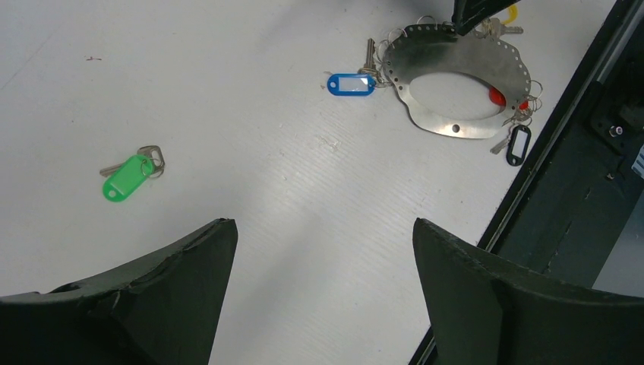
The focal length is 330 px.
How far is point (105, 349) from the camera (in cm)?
6.3
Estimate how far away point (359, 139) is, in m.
0.336
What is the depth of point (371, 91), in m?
0.340
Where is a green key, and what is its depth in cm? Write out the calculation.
Location: (135, 171)
Opposite edges: (107, 198), (148, 157)
Apparent size = sqrt((148 - 107)^2 + (198 - 157)^2) = 58 px
Real size ≈ 4.9 cm
Depth = focal length * real size / apparent size = 330 * 4.9 / 58 = 27.9 cm
